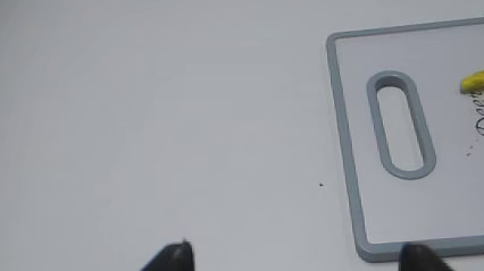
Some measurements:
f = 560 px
Prompt: Before I do anything, I need to know how wide the handle at pixel (393, 79) is.
A. 25 millimeters
B. 61 millimeters
C. 39 millimeters
D. 96 millimeters
Response: C

Prompt: What is the depth value of the handle at pixel (393, 79)?
A. 159 millimeters
B. 469 millimeters
C. 327 millimeters
D. 228 millimeters
Response: B

